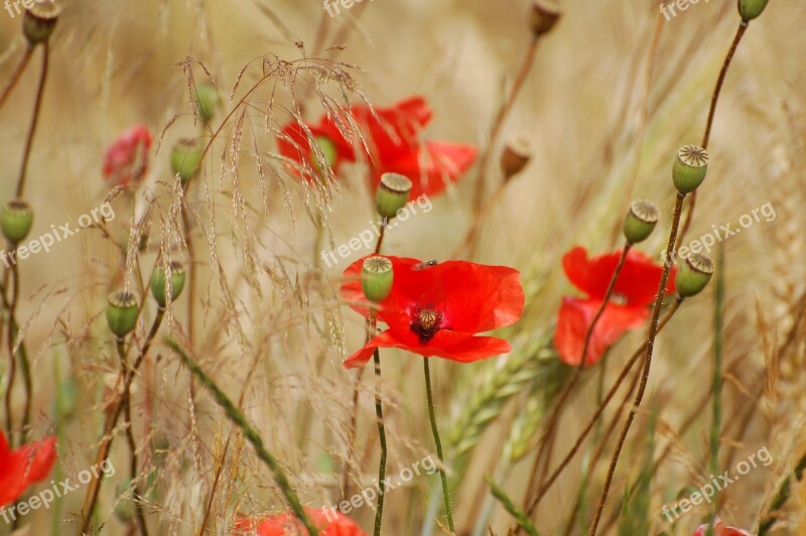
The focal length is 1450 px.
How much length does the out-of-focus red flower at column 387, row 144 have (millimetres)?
78mm.
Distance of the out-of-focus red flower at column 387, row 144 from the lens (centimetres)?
59.8cm.
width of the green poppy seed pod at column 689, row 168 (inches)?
0.4in.
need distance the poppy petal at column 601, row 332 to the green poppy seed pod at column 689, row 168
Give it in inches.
3.8in.
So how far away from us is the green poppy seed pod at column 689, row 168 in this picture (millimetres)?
458mm.
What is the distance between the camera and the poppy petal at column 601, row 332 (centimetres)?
53.4cm.
